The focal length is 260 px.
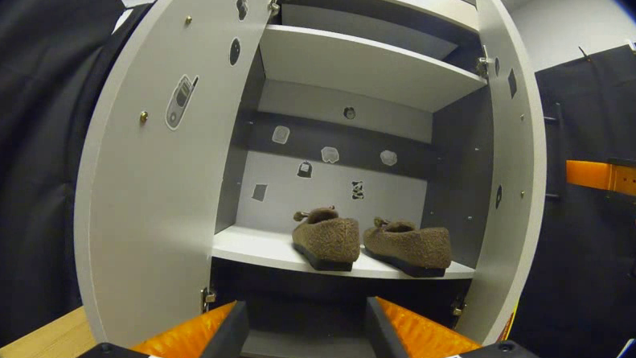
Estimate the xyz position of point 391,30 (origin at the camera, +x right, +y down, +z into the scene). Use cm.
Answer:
(19.2, -43.2, 54.3)

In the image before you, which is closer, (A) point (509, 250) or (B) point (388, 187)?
(A) point (509, 250)

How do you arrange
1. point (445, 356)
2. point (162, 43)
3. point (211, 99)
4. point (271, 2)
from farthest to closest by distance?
point (271, 2) → point (211, 99) → point (162, 43) → point (445, 356)

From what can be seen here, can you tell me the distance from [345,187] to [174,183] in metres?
0.497

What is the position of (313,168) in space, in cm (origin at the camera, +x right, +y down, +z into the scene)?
(-1.2, -3.1, 66.1)

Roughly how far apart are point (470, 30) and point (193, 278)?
788 mm

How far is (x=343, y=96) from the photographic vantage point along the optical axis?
67.3 cm

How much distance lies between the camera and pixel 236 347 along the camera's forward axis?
10.8cm

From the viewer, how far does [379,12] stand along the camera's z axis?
47.5 cm

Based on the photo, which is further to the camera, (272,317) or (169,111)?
(272,317)

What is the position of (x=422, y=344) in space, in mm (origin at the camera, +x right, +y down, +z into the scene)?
(48, 83, 85)

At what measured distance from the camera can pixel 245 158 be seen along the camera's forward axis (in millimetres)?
625

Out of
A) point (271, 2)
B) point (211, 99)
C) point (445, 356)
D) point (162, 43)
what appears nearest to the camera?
point (445, 356)

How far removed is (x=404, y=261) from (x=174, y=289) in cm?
33.5

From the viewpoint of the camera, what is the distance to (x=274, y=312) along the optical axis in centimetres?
54.8

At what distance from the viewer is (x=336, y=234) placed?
13.68 inches

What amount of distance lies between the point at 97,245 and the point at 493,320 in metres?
0.547

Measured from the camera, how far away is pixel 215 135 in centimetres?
32.1

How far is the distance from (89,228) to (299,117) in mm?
599

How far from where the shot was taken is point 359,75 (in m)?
0.555

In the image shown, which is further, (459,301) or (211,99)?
(459,301)

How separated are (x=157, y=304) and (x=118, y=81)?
230mm

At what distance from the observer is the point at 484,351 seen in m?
0.062
